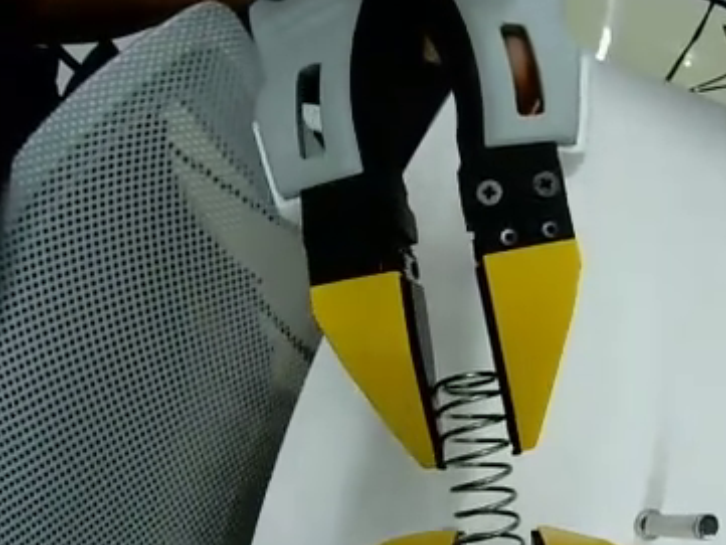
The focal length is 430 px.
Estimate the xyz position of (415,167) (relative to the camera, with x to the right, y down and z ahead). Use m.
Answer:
(0.034, -0.075, 0.299)

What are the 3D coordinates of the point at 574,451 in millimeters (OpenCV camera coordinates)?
(103, 88, 179)

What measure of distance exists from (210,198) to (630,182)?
0.277m

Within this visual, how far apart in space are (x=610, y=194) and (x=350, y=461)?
0.796 feet

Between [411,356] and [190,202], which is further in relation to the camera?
[190,202]

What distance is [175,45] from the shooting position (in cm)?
16.5

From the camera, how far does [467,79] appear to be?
0.093 m

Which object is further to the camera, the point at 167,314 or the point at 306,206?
the point at 167,314

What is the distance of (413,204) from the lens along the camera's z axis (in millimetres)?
281

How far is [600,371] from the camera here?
198mm

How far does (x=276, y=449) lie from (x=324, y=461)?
2.84 inches

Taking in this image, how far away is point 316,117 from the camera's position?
10.1 centimetres

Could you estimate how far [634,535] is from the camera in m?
0.148

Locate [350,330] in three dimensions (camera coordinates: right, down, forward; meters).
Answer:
(-0.003, 0.013, 0.096)

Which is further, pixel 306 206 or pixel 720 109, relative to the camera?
pixel 720 109

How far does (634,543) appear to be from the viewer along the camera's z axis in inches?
5.72

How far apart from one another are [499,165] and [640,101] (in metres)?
0.346

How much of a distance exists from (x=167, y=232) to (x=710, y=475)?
1.018 feet

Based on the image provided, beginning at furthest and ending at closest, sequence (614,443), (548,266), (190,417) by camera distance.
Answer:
(190,417) > (614,443) > (548,266)

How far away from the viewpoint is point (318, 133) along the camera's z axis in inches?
3.96

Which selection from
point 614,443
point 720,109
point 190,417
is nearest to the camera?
point 614,443

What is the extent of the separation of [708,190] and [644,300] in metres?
0.138

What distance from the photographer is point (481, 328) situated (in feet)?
0.738
